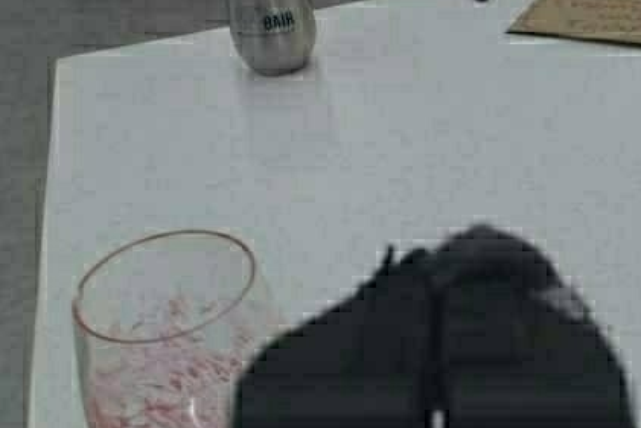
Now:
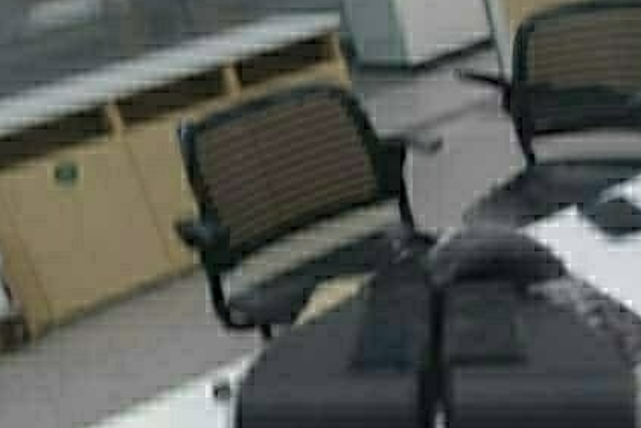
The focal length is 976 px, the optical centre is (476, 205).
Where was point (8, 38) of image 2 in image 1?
out of view
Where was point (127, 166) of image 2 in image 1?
out of view
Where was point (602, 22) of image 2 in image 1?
out of view
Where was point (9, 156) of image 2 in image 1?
out of view
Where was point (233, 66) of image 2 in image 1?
out of view
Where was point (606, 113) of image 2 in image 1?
out of view
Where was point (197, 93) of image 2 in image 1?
out of view
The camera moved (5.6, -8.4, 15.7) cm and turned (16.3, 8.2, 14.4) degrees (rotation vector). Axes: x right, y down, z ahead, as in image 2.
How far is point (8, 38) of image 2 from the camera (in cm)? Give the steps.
Same point in image 1: out of view, so can't triangulate
Depth by eye ≈ 415.1 cm
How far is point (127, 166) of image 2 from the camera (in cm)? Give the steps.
Same point in image 1: out of view, so can't triangulate
Depth by eye ≈ 376.2 cm
